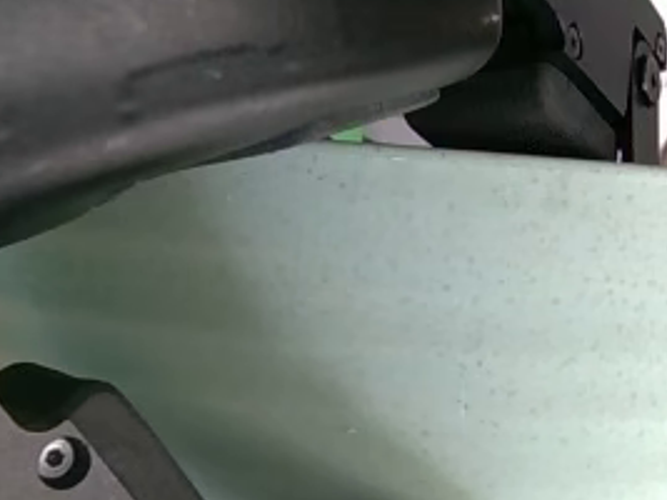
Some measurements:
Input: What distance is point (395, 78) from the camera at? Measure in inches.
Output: 2.8 in
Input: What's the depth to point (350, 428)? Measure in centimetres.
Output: 10.8 cm
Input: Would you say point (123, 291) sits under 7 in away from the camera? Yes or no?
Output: Yes
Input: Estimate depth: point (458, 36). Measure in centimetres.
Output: 7.5 cm
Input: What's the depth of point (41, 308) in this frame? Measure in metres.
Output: 0.118 m
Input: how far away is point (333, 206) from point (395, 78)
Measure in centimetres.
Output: 2.8 cm
